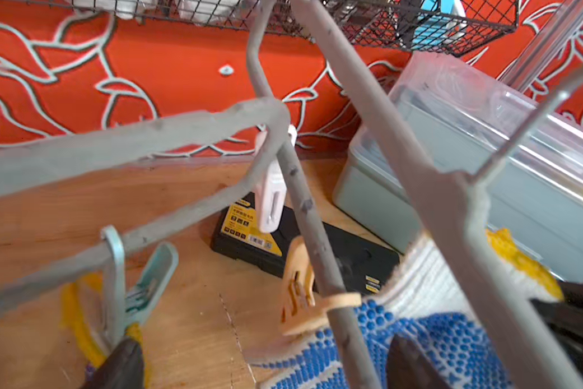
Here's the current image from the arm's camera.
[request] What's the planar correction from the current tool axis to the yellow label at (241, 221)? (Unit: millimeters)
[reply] left: 24 mm, down: 208 mm
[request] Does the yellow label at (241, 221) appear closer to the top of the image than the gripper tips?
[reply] yes
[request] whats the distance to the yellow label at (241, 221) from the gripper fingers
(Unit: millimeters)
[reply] roughly 381 mm
